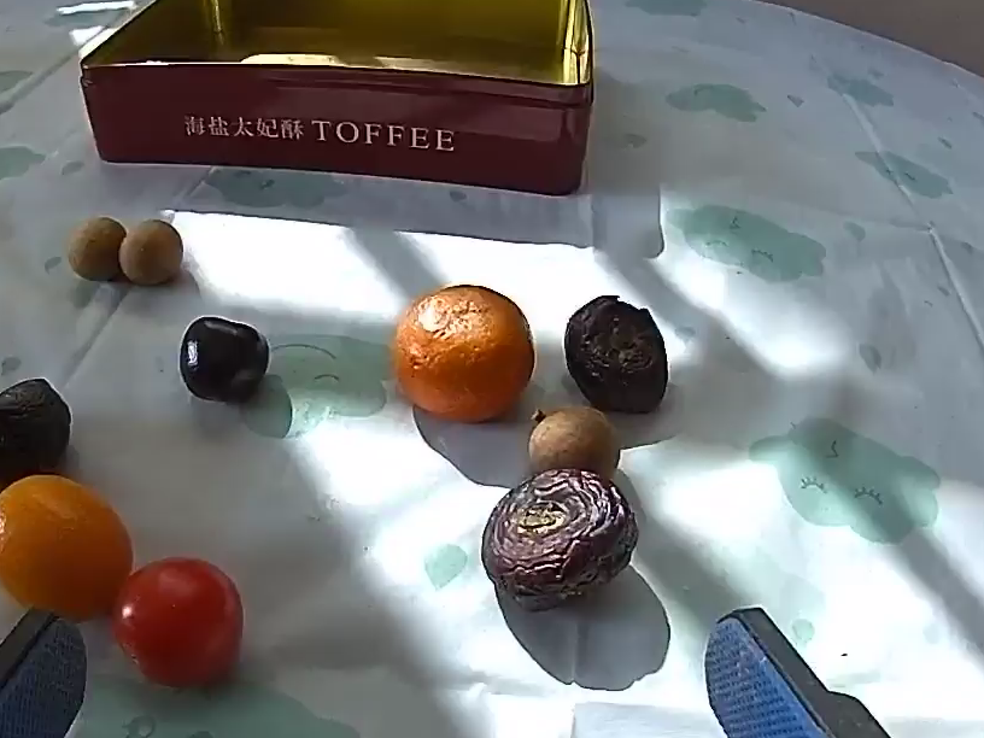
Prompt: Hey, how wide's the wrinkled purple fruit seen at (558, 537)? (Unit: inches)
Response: about 1.5 inches

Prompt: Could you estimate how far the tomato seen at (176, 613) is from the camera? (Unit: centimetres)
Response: about 15.6 centimetres

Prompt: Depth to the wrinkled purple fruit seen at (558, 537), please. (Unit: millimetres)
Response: about 168 millimetres

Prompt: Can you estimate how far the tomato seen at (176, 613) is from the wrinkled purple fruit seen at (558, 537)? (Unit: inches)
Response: about 3.5 inches

